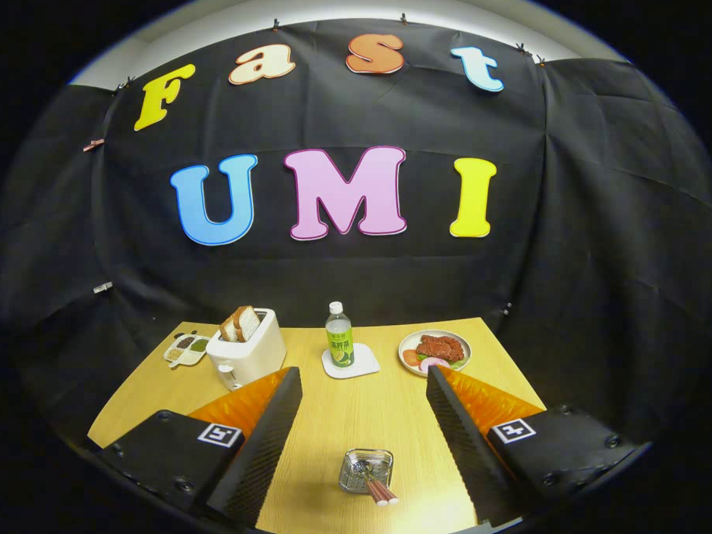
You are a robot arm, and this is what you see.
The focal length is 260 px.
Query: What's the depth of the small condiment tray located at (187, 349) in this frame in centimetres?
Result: 68.8 centimeters.
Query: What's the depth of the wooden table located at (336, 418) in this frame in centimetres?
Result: 44.9 centimeters.
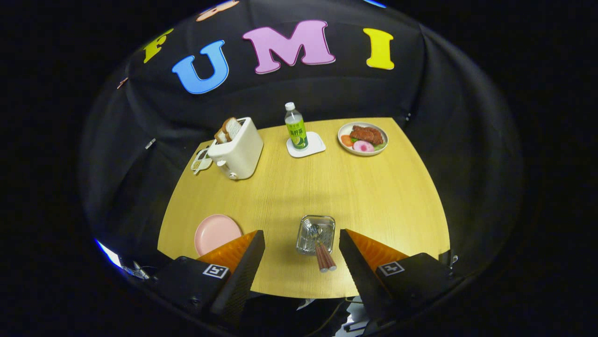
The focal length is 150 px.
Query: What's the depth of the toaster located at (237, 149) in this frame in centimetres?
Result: 45.5 centimeters.
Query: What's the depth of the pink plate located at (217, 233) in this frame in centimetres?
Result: 41.2 centimeters.
